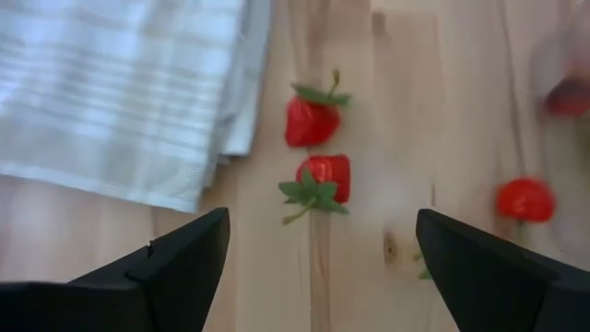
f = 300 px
Aligning the claw with the white cloth @ (121, 83) in the end effector's frame takes 13.0 centimetres to the left and 4.3 centimetres up.
The camera sees the white cloth @ (121, 83) at a depth of 20.1 centimetres.
